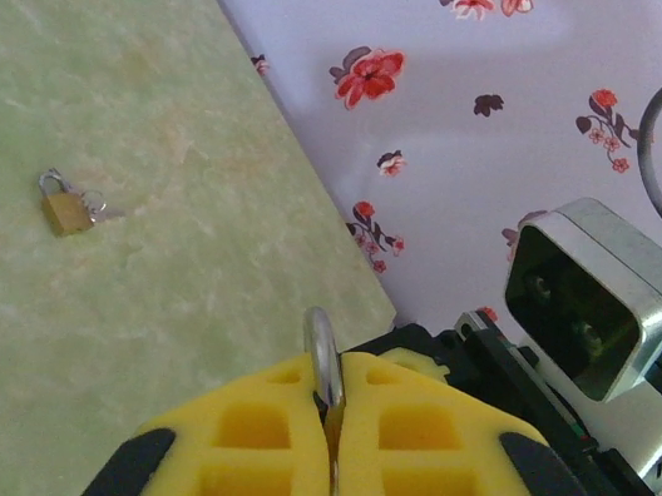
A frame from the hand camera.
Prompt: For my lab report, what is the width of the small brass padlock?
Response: 25 mm.

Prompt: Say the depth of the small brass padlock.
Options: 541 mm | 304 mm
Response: 304 mm

